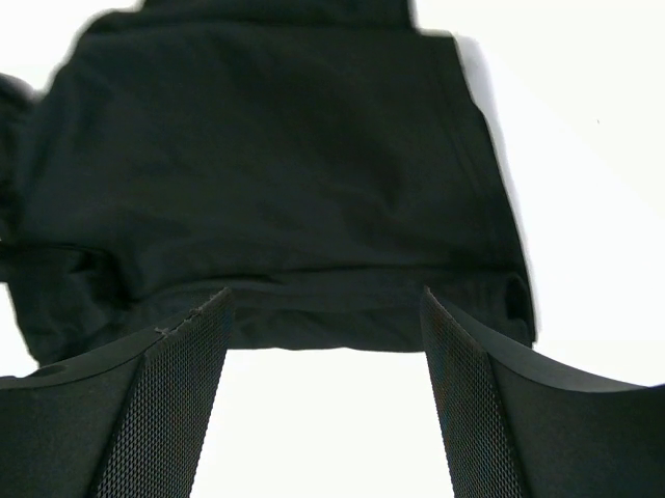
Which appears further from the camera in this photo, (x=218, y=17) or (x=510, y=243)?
(x=218, y=17)

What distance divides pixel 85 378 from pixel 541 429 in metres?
0.075

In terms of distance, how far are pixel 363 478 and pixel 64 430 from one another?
329mm

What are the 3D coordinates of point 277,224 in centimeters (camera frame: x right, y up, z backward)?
(-4.7, 1.6, -30.2)

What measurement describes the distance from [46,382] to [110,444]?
17mm

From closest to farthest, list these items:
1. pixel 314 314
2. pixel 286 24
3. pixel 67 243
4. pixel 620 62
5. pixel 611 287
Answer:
pixel 620 62 < pixel 611 287 < pixel 286 24 < pixel 314 314 < pixel 67 243

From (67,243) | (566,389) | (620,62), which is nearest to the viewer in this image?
(566,389)

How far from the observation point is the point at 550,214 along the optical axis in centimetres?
22.8

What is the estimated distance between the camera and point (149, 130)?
0.324 m

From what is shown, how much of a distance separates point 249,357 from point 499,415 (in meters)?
0.305

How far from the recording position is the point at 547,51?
0.207 metres

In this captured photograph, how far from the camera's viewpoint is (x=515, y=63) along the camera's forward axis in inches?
8.45

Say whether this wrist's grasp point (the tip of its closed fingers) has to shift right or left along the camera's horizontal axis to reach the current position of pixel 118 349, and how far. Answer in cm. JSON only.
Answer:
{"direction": "left", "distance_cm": 4.4}

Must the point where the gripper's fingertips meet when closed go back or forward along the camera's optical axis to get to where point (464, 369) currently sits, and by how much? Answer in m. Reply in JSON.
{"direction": "back", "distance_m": 0.051}

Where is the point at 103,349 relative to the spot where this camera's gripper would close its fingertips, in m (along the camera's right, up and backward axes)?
(-0.048, -0.004, 0.058)

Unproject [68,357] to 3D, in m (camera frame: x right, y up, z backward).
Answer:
(-0.302, -0.123, -0.445)

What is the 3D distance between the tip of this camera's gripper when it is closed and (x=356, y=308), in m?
0.147

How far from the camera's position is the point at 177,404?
102mm

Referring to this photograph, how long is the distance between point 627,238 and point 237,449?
37.3cm

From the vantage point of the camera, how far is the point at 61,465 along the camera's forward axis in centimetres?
6.4

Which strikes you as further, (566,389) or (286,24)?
(286,24)

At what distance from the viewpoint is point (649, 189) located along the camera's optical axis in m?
0.205

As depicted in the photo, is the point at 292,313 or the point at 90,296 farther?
the point at 90,296

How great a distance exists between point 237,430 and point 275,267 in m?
0.184

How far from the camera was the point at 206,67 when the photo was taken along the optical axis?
0.948ft

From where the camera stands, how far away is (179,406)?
104mm

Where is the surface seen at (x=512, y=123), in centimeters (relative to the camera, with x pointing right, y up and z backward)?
(9.4, 6.7, -22.3)
